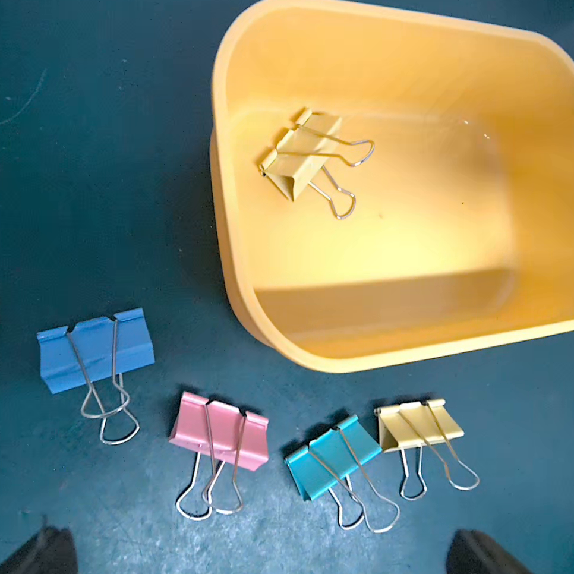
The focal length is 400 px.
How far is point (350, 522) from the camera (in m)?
0.246
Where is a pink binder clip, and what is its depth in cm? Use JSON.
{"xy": [222, 434], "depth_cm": 21.0}
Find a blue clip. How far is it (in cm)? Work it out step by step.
Position in the image: (91, 334)
Endpoints: (86, 321), (102, 379)
Size in pixels = √((102 − 86)² + (379 − 321)²) = 60 px
Actual size ≈ 2.9 cm
Distance from the camera = focal length × actual size ÷ size in pixels = 400 × 2.9 ÷ 60 = 19.3 cm
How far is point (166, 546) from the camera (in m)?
0.210
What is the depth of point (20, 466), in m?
0.191
